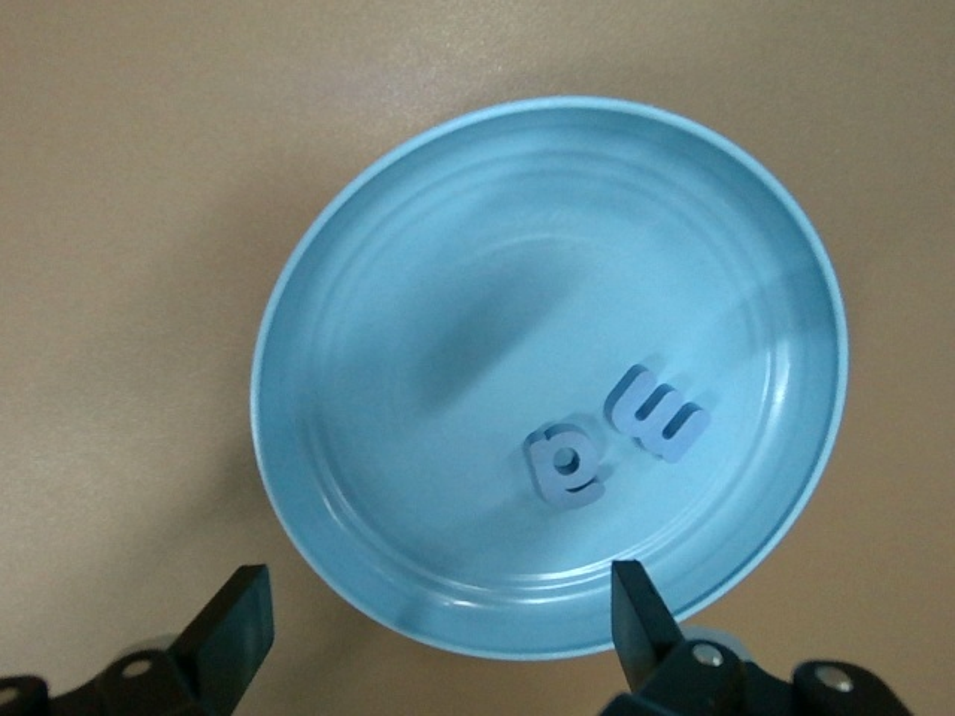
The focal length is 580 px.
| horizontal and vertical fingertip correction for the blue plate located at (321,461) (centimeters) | 4 to the left; 2 up |
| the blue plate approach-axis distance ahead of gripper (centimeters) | 4 |
